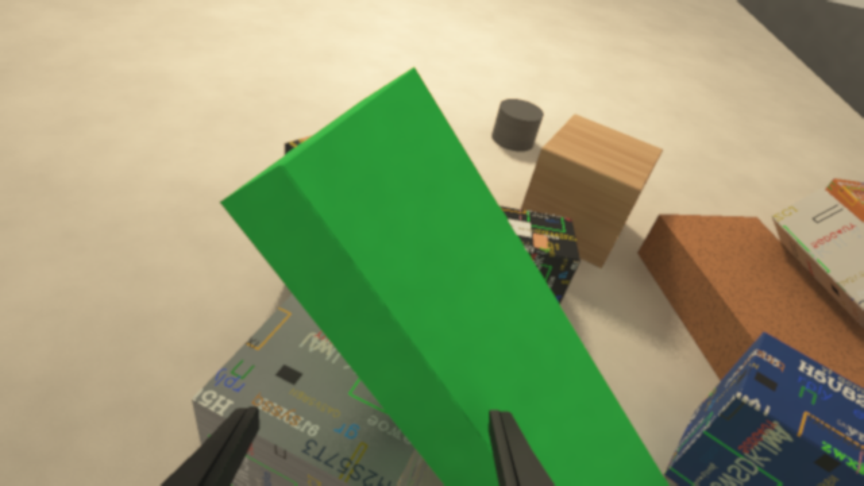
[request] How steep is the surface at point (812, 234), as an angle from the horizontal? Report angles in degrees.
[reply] 46
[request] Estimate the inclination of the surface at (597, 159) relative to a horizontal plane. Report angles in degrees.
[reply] 0
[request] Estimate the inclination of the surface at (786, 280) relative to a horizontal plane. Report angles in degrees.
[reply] 0
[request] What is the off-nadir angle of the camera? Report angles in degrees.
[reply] 50
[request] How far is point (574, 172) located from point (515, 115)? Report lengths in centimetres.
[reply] 12.1
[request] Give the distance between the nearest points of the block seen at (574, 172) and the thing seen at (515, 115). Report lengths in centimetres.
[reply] 4.9
